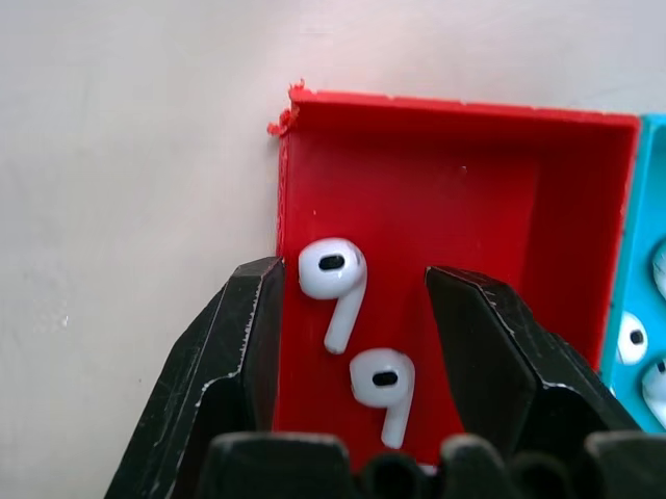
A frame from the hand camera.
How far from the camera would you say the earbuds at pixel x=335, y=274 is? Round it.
Approx. 10 cm
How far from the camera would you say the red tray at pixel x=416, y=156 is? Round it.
Approx. 11 cm
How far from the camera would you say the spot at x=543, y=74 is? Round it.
Approx. 11 cm
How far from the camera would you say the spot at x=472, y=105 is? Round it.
Approx. 8 cm
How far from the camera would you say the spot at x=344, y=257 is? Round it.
Approx. 10 cm
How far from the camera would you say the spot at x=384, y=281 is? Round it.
Approx. 11 cm
